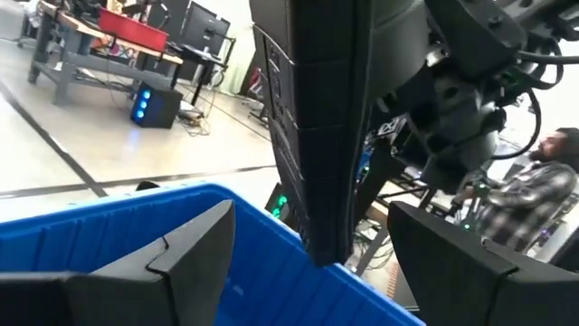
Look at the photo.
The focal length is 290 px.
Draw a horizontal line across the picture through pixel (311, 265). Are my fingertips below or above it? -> above
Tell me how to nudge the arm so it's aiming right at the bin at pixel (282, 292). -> 1.0 inches left, 11.7 inches down
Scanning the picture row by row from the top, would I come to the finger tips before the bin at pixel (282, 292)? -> yes
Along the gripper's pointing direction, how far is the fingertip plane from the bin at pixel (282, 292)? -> ~10.9 inches
